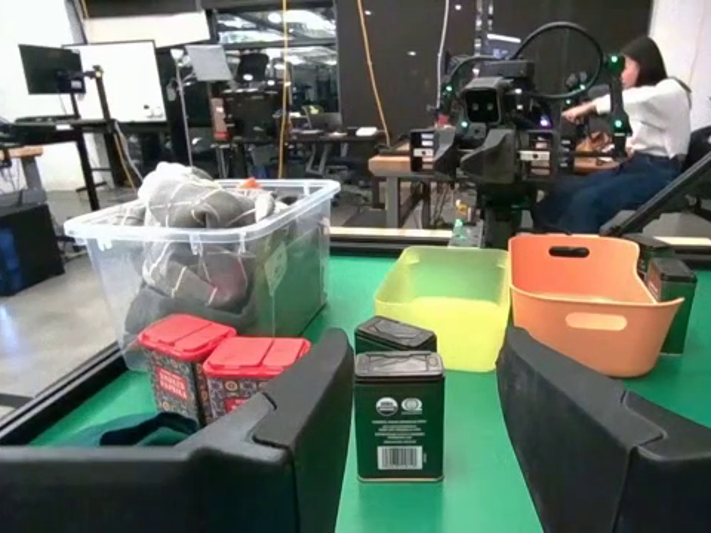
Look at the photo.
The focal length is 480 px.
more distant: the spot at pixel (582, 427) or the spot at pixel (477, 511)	The spot at pixel (477, 511).
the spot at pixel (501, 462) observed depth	33.0 centimeters.
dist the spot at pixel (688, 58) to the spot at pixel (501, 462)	435.1 centimeters.
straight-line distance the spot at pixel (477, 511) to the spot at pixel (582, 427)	26.5 centimeters.
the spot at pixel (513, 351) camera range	9.2 centimeters.
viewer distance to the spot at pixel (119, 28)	354.5 centimeters.
